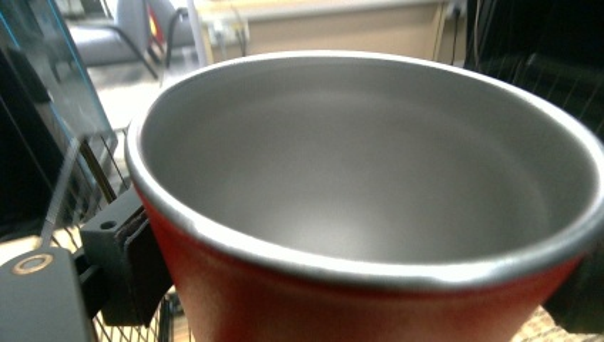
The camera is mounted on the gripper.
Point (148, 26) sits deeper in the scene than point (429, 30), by 1.32 m.
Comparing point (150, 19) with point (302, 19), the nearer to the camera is point (302, 19).
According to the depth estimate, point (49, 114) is 1.09 m from the camera.
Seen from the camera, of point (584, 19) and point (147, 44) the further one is point (147, 44).
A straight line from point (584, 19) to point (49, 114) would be 1.83 m long.
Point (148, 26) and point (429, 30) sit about 2.52 m from each other.
